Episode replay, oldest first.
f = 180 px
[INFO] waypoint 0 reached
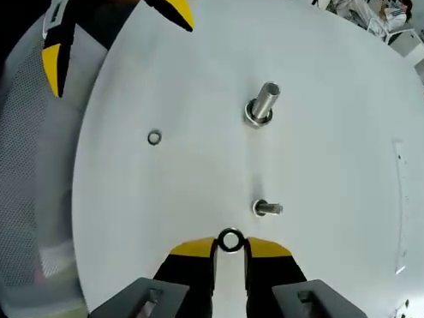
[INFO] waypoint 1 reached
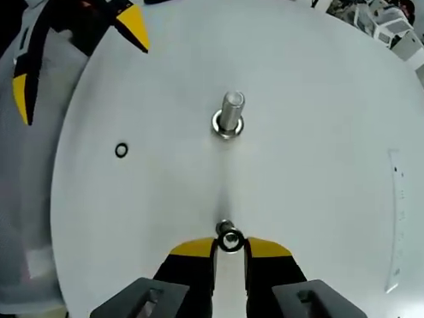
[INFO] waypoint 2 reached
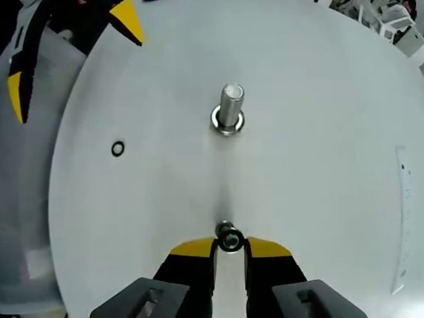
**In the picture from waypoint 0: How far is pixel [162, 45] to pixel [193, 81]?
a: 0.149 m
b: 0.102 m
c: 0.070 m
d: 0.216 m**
b

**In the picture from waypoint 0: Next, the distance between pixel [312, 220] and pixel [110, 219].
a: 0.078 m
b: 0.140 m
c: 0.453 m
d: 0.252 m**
d

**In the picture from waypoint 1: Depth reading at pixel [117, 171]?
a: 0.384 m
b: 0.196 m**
b

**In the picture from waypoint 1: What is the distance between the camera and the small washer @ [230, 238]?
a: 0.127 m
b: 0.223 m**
a

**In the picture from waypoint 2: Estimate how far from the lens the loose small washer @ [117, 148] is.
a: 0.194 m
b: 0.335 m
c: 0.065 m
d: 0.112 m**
a

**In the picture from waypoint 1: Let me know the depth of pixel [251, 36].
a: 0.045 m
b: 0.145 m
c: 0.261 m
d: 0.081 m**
c

